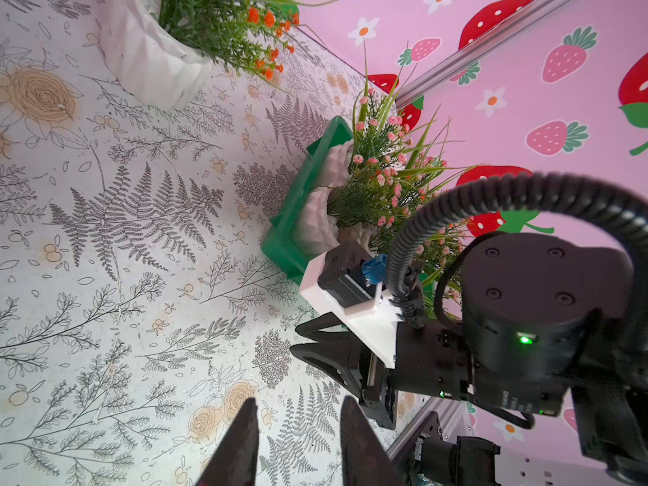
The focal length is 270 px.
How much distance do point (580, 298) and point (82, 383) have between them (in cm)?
31.3

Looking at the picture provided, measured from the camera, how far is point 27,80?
203mm

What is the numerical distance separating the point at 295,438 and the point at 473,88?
79.8 cm

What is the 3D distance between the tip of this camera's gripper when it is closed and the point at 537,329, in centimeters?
10.9

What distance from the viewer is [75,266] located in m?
0.202

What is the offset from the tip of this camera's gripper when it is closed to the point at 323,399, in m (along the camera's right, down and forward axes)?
(0.005, 0.147, 0.271)

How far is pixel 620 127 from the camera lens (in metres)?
0.557

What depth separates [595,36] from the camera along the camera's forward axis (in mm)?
573

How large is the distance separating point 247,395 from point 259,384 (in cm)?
1.7

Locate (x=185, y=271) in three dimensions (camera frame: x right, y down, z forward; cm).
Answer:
(-14.1, 2.7, 26.4)

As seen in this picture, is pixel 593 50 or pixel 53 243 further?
pixel 593 50

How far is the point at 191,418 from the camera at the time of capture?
0.241 metres

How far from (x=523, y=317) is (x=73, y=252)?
0.986 feet

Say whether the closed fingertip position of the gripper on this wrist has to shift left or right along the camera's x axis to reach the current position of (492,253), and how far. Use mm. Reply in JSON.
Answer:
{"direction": "right", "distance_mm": 98}

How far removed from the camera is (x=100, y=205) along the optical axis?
222 millimetres

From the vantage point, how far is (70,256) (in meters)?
0.200

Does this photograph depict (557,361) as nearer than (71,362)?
Yes

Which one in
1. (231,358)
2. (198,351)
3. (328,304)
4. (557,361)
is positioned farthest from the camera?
(231,358)

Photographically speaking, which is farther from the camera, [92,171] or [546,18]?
[546,18]

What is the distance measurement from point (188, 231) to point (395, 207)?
8.91 inches

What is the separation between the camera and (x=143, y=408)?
8.50 inches

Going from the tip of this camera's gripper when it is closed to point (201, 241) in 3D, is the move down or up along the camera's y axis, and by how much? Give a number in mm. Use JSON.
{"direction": "up", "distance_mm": 54}

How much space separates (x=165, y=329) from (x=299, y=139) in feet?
1.040

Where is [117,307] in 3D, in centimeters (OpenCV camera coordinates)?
(-17.5, 5.1, 21.6)

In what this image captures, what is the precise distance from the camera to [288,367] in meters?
0.333

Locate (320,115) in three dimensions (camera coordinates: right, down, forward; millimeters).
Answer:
(-9, -210, 487)

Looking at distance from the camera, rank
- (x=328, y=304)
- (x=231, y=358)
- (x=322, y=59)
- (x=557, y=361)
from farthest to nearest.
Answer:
(x=322, y=59) > (x=231, y=358) > (x=328, y=304) > (x=557, y=361)
